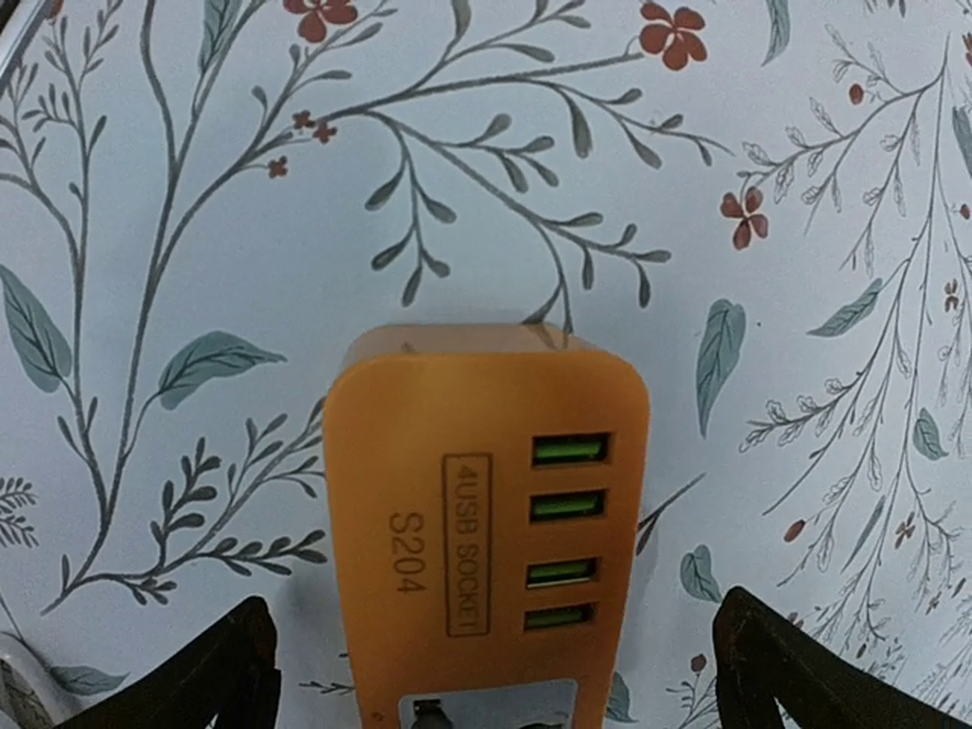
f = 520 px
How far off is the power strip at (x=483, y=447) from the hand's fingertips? 0.046 meters away.
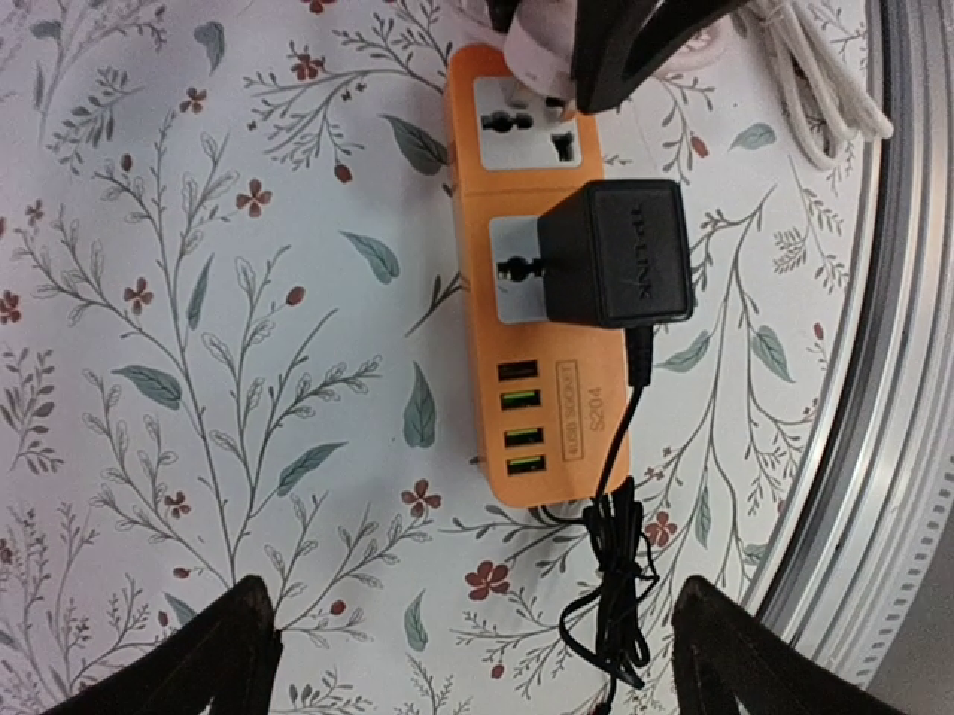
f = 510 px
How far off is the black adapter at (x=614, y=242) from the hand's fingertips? 0.085 meters away.
